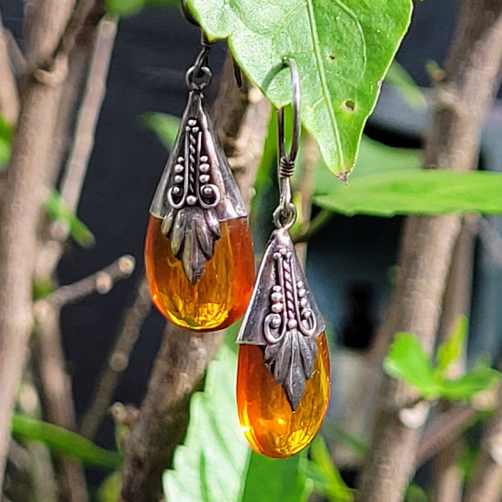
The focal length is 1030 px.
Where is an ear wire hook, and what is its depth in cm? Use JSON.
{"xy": [293, 152], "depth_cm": 11.5}
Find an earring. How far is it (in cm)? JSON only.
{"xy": [281, 333], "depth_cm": 11.6}
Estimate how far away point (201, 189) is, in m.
0.12
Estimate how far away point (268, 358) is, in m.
0.12
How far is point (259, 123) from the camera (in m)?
0.13
